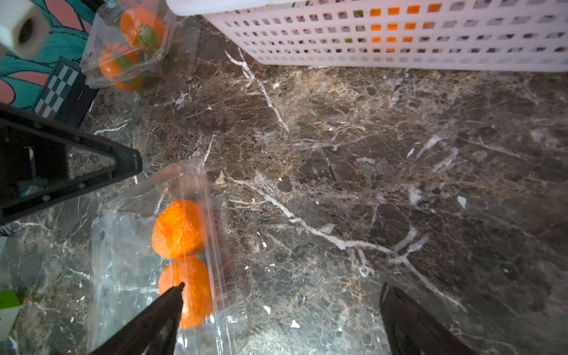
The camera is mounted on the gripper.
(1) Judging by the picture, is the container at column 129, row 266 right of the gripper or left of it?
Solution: left
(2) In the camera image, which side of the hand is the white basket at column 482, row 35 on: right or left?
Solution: right
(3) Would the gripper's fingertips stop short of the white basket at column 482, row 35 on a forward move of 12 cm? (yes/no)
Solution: no
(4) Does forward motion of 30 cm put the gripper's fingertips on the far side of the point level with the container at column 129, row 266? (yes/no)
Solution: yes
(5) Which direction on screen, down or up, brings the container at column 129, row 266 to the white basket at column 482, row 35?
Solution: up
